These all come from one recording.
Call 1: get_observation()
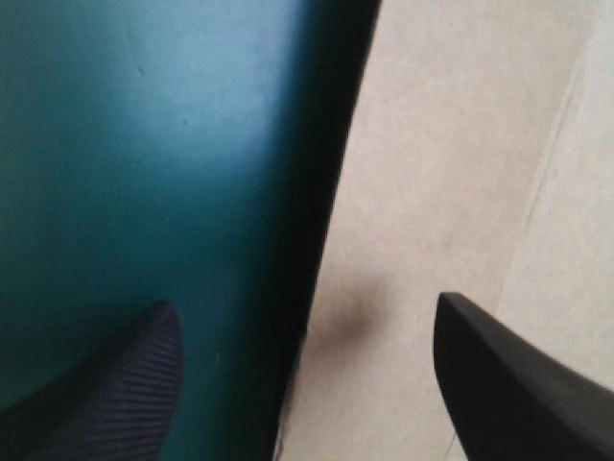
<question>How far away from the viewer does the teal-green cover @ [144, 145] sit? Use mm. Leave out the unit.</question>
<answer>120</answer>
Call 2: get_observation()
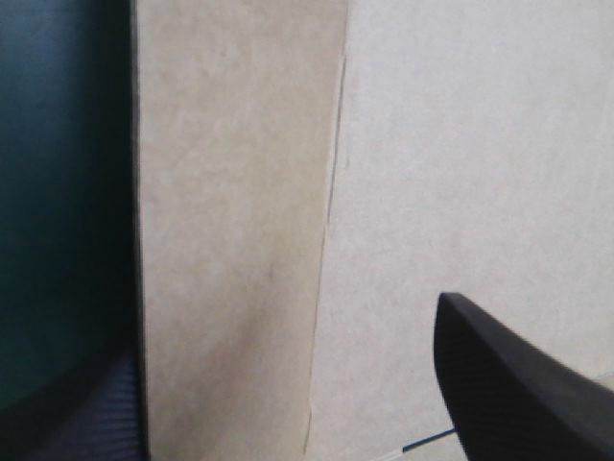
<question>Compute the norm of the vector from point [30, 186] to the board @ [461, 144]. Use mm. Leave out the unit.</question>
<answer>166</answer>
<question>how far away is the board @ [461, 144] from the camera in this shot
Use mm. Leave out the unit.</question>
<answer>210</answer>
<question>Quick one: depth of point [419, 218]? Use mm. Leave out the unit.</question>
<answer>209</answer>
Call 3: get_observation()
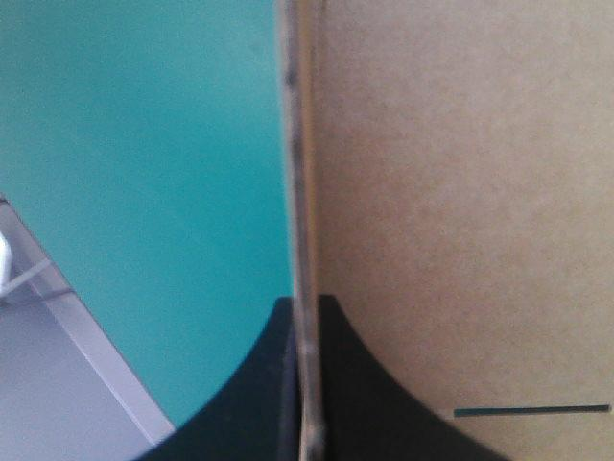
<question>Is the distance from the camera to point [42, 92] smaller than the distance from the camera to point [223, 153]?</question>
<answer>no</answer>
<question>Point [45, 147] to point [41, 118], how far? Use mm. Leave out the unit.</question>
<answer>25</answer>
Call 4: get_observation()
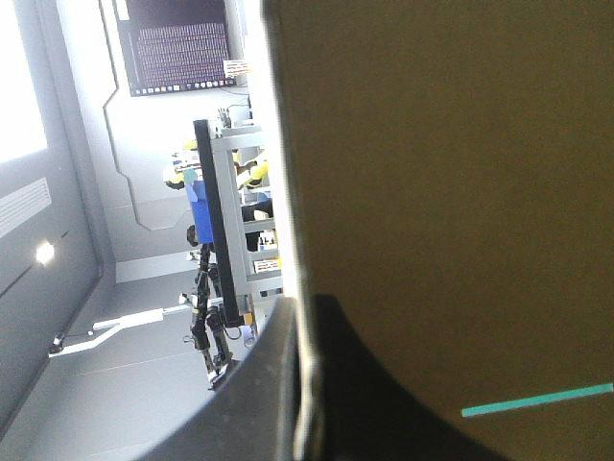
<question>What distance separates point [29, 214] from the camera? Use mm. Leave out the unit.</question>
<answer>3981</answer>
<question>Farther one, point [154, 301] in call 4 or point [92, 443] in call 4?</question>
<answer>point [154, 301] in call 4</answer>
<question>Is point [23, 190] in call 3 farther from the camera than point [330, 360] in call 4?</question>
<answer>yes</answer>
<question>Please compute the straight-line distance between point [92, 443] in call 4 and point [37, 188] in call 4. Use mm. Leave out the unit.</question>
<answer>2136</answer>
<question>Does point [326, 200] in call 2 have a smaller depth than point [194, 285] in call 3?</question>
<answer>yes</answer>
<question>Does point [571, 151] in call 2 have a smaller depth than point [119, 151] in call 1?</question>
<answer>no</answer>
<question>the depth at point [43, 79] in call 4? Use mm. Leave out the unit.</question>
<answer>4354</answer>
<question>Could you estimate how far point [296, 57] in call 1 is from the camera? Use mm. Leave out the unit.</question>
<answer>129</answer>
